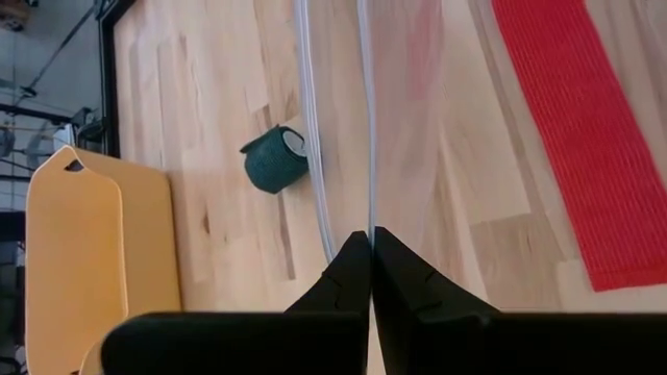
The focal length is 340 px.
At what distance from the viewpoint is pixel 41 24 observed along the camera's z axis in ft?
11.084

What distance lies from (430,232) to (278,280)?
0.173 metres

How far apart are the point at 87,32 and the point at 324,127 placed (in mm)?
3433

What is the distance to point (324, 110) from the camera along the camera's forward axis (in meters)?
0.338

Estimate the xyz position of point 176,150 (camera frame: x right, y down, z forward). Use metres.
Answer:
(-0.231, -0.058, 0.486)

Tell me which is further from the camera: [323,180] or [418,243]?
[323,180]

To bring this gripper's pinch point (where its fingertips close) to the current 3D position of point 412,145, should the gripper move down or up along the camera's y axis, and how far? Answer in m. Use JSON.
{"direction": "up", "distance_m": 0.057}

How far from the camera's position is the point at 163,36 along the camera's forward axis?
0.531 m

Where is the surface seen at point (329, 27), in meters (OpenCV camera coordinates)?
(-0.006, -0.167, 0.343)

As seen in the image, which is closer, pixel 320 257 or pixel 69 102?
pixel 320 257

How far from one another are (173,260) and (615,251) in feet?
1.530

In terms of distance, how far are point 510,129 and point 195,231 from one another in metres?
0.386

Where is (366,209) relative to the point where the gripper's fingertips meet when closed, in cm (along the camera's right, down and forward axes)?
(1.7, -0.2, 19.7)

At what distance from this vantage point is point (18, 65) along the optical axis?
3607 mm

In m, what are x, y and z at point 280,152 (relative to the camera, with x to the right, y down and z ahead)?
(-0.050, -0.034, 0.303)

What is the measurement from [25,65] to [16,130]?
4.024 ft

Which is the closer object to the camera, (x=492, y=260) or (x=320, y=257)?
(x=492, y=260)

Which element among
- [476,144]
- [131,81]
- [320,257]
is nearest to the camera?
[476,144]

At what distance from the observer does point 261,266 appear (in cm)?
37.4

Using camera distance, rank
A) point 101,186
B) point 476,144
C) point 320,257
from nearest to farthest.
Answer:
point 476,144 → point 320,257 → point 101,186

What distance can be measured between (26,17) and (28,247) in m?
4.686

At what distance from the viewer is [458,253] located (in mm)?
257

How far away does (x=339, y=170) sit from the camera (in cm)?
32.4

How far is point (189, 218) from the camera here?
45.6 cm

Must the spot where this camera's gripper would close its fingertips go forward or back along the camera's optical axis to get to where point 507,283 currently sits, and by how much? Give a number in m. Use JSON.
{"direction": "forward", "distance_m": 0.127}

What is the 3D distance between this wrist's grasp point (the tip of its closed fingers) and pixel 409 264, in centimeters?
3.1

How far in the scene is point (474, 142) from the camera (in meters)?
0.256
